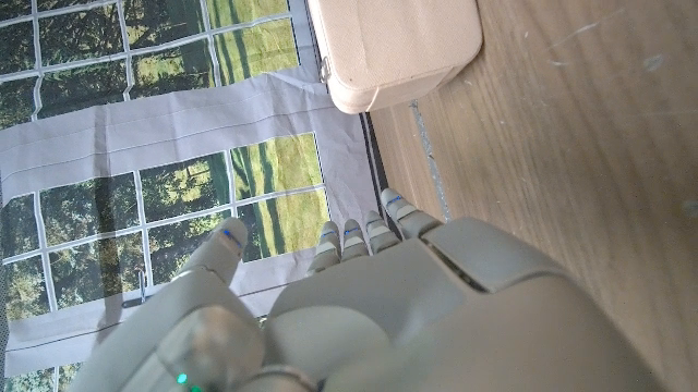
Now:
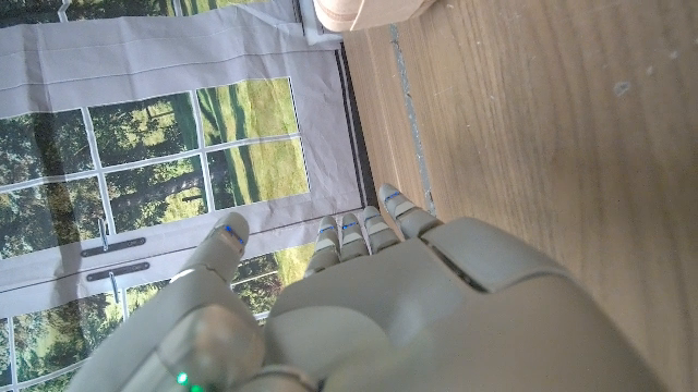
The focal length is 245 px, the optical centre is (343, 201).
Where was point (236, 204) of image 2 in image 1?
[262, 256]
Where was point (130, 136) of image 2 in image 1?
[171, 194]
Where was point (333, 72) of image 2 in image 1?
[355, 123]
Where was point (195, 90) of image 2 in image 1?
[229, 150]
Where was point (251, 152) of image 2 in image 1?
[277, 205]
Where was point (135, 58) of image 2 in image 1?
[180, 125]
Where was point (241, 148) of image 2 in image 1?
[268, 201]
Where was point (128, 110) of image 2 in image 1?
[171, 171]
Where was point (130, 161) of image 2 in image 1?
[169, 217]
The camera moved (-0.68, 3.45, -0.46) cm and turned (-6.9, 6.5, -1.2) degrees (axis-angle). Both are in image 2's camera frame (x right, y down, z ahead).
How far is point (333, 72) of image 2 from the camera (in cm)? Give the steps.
In image 1: (355, 123)
Lens distortion: small, but non-square pixels can throw off triangulation
Estimated depth ≈ 54.6 cm
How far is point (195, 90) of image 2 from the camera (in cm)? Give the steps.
In image 1: (229, 150)
Lens distortion: small, but non-square pixels can throw off triangulation
Estimated depth ≈ 49.4 cm
